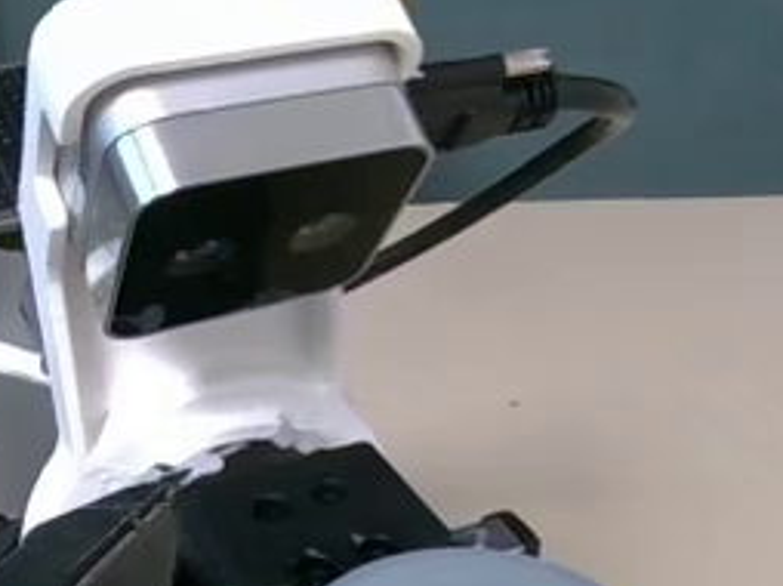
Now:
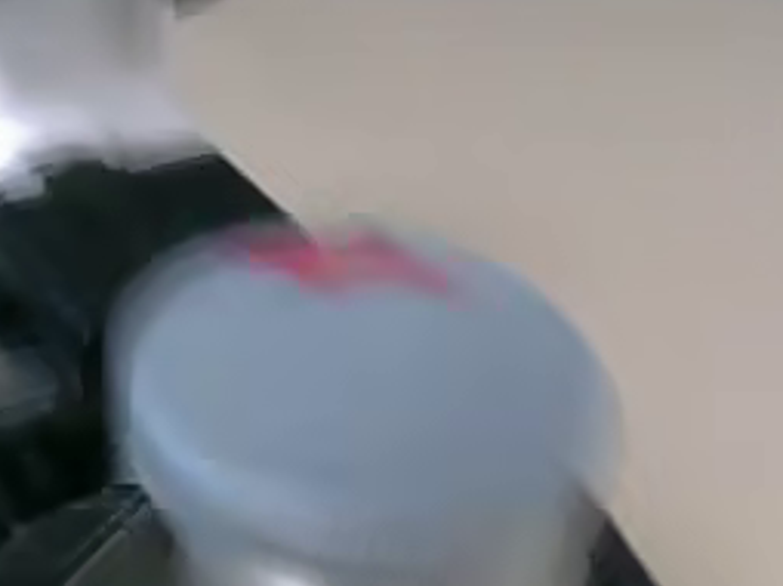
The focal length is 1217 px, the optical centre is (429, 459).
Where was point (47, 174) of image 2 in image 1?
[226, 452]
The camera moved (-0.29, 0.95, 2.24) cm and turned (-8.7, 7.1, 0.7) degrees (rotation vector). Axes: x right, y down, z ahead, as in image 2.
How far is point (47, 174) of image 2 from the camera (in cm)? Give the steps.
In image 1: (226, 452)
Lens distortion: small
Without the rotation = (226, 452) rotated by (8.7, -7.1, -0.7) degrees = (62, 266)
Parallax in y = 266 − 174 = 92 px
Pixels from centre = 266 − 459 = -193 px
Depth = (focal length × move down − pixels from centre × move ahead) ÷ parallax = (1217 × 0.95 − (-193) × 2.24) ÷ 92 = (1156.15 − (-432.32)) ÷ 92 = 1588.47 ÷ 92 = 17.3 cm
